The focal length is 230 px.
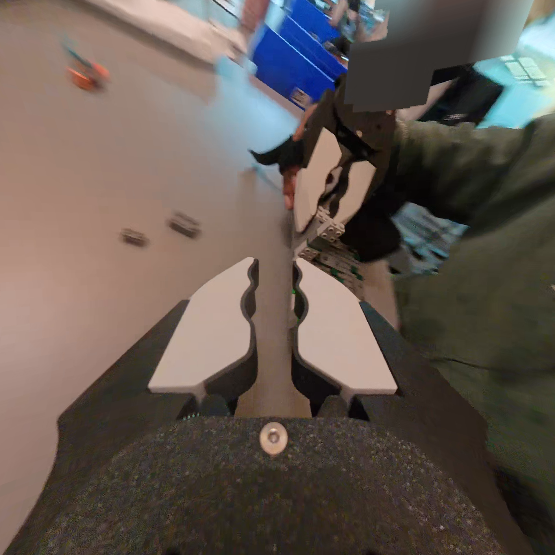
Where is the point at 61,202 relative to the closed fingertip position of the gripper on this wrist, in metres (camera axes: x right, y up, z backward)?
(-0.174, 0.052, -0.045)

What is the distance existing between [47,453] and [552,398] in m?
0.335

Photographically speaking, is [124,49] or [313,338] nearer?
[313,338]

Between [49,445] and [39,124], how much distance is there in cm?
26.1

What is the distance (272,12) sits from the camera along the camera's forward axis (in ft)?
3.365

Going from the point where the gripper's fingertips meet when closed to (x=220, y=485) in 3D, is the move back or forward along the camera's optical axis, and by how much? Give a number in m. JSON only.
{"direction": "back", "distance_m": 0.101}

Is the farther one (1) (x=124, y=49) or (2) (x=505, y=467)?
(1) (x=124, y=49)

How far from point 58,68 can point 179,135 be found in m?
0.130

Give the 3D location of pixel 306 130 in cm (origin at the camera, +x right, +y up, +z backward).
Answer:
(2.6, 13.0, -20.6)

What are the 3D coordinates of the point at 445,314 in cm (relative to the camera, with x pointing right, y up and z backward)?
(19.1, -4.2, -26.4)

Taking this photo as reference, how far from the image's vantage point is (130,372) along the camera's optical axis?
0.215ft

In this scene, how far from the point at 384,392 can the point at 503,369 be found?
0.227 metres

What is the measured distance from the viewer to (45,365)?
14.0 centimetres

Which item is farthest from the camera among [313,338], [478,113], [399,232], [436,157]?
[478,113]

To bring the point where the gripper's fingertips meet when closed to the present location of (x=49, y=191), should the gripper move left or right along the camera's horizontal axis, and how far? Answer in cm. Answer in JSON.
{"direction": "left", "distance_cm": 18.3}

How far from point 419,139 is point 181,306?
40.8 cm

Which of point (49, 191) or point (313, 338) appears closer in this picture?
point (313, 338)

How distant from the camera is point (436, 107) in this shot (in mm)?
845

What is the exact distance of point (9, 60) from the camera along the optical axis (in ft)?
0.745

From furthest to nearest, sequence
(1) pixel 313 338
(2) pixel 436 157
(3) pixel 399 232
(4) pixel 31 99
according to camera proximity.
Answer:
(3) pixel 399 232 > (2) pixel 436 157 > (4) pixel 31 99 > (1) pixel 313 338

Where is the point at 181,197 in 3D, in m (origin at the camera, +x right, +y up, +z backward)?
(-0.103, 0.086, -0.249)

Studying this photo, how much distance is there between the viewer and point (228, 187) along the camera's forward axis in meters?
0.293

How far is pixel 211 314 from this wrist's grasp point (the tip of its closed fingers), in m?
0.066

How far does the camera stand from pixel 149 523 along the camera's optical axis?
3.8cm

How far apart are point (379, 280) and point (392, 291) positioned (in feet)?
0.092

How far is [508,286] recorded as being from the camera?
9.00 inches

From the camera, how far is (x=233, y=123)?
0.371 meters
